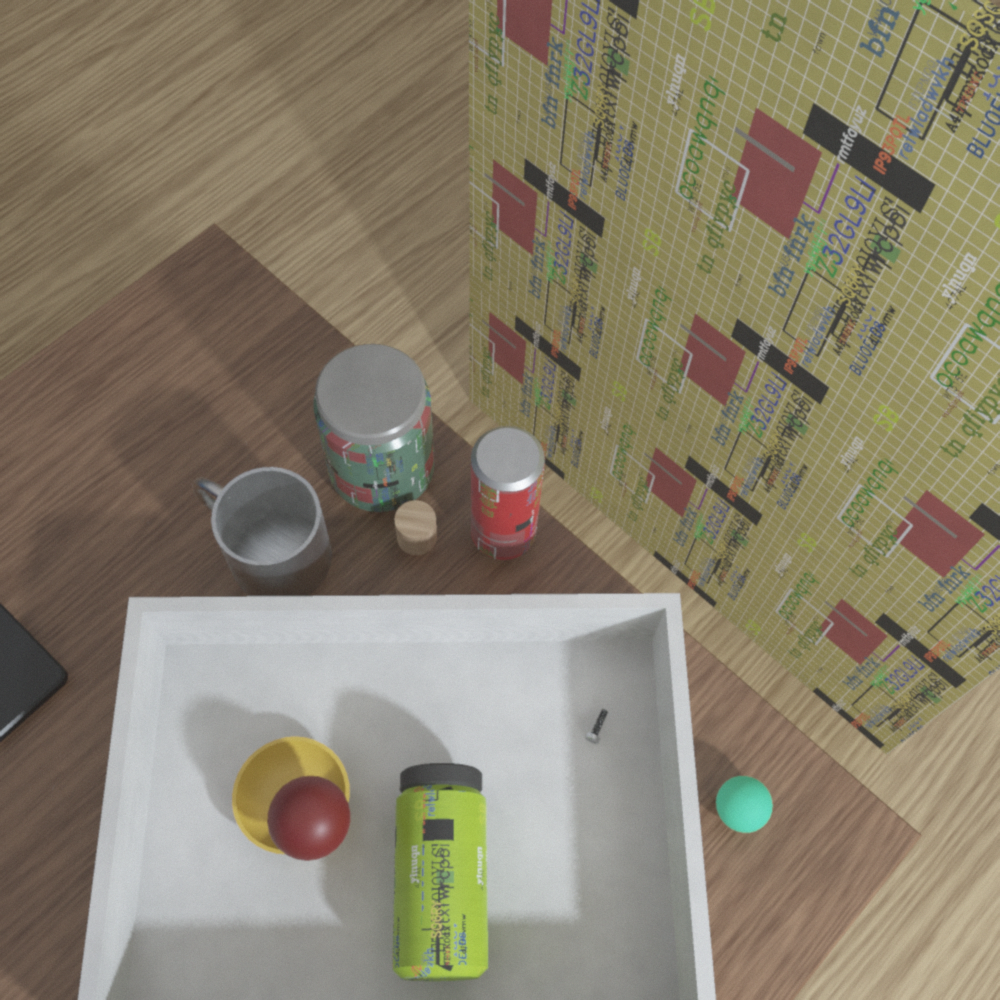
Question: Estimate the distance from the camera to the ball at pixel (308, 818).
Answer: 0.790 m

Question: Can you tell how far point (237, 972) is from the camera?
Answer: 0.817 m

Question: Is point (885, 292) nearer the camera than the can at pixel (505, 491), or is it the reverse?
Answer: the can at pixel (505, 491)

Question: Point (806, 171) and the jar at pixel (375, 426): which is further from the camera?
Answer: point (806, 171)

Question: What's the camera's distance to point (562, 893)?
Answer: 0.844 m

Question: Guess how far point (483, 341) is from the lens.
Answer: 1.709 m

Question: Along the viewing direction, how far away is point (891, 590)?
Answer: 1.361 m

